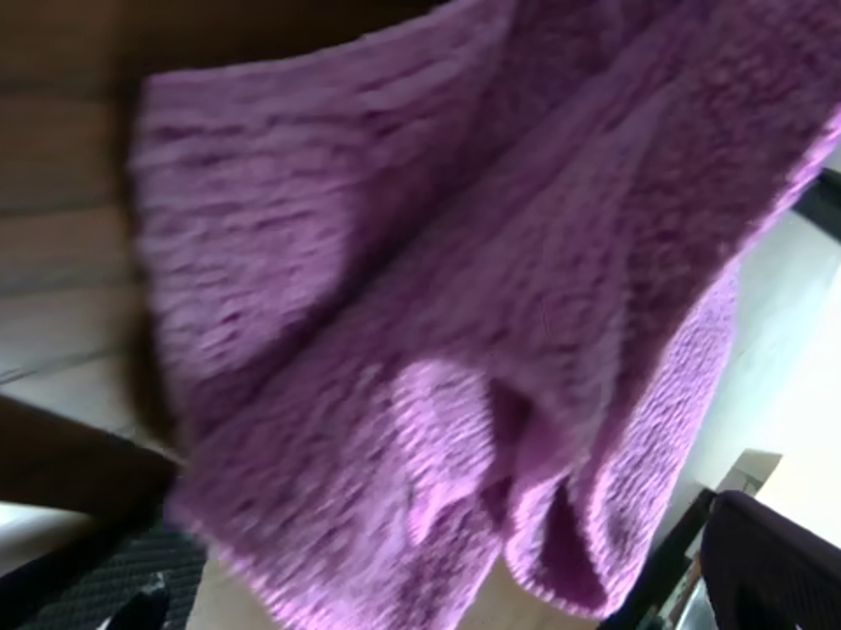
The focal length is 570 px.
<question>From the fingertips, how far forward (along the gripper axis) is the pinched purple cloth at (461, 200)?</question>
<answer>Around 0.7 inches</answer>
